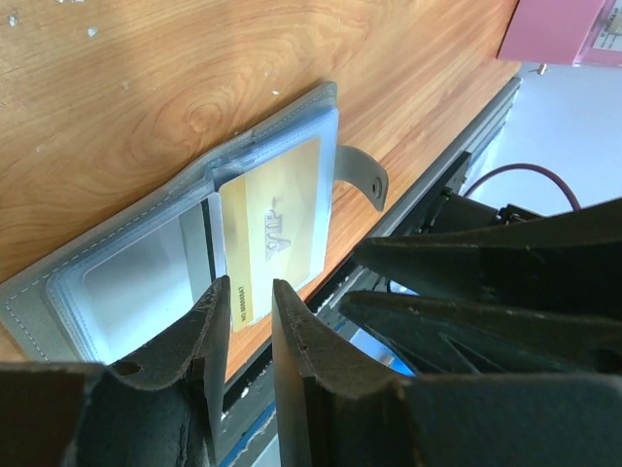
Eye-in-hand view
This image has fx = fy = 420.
> Test item: indicate whether the card holder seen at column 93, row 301 is located left or right of the gripper.
Left, no doubt.
> How far must the jaws travel forward to reach the level of the tan credit card?
About 3.9 cm along the axis.
> What is the lateral distance, with direction, from the gripper tips to the tan credit card?
0.7 cm to the right, more or less.
> Depth estimate for the card holder, please.
Around 12.4 cm.
